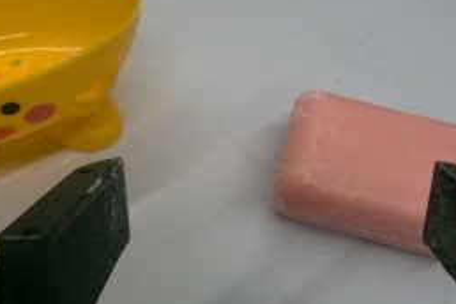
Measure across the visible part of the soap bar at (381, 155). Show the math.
True size ≈ 5.3 cm
Endpoints: (360, 236), (394, 110)
Size in pixels = √((394 − 360)² + (236 − 110)²) = 131 px
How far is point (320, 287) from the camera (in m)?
0.143
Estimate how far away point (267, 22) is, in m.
0.229
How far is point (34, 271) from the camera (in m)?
0.062
